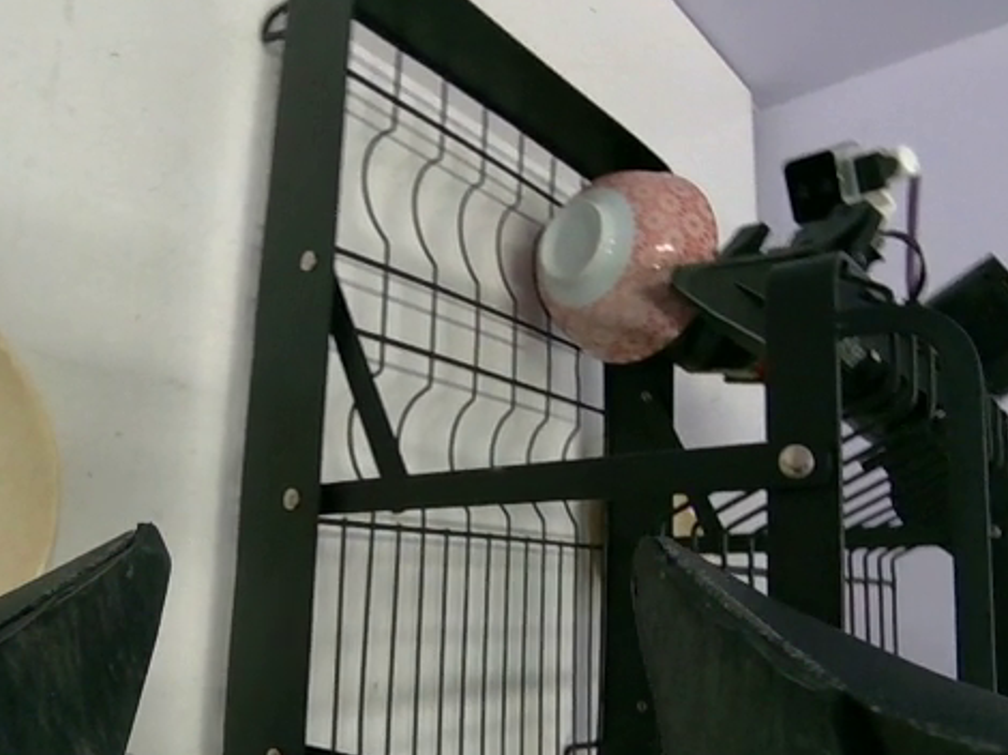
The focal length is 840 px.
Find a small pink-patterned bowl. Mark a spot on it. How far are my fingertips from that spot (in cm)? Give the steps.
Where the fingertips would meet: pixel (396, 549), depth ~ 14.9 cm
Small pink-patterned bowl: pixel (612, 249), depth ~ 46.1 cm
Ahead = object depth - fingertip depth = 46.1 - 14.9 = 31.2 cm
Right of the fingertips ~ 10.6 cm
Down from the fingertips ~ -12.7 cm
Straight-line distance = sqrt(ahead**2 + right**2 + down**2) = sqrt(31.2**2 + 10.6**2 + (-12.7)**2) = 35.3 cm
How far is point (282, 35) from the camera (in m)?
0.39
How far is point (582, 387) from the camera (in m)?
0.55
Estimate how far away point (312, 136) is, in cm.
34.8
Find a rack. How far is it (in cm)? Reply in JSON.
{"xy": [440, 728], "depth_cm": 45.3}
